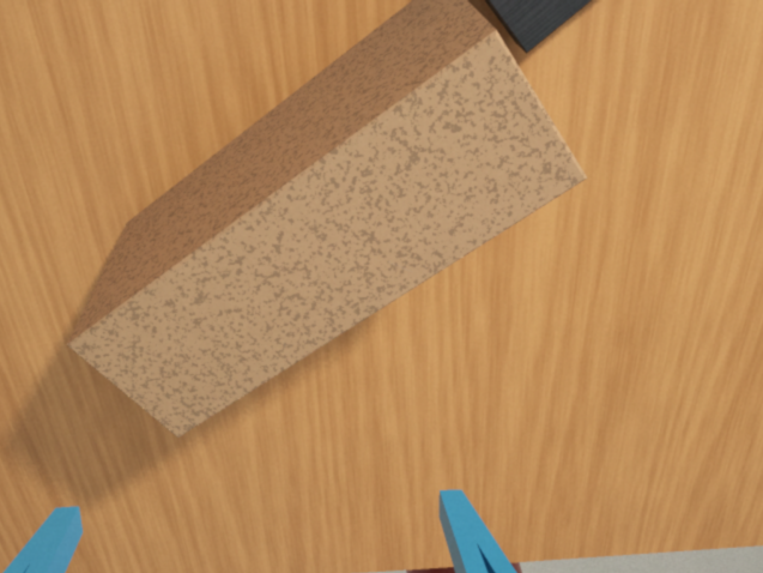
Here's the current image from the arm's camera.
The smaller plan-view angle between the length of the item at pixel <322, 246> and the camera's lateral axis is 35°.
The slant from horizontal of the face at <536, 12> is 0°.
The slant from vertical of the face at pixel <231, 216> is 1°.
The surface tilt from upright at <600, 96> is 90°.
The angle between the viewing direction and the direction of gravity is 32°.
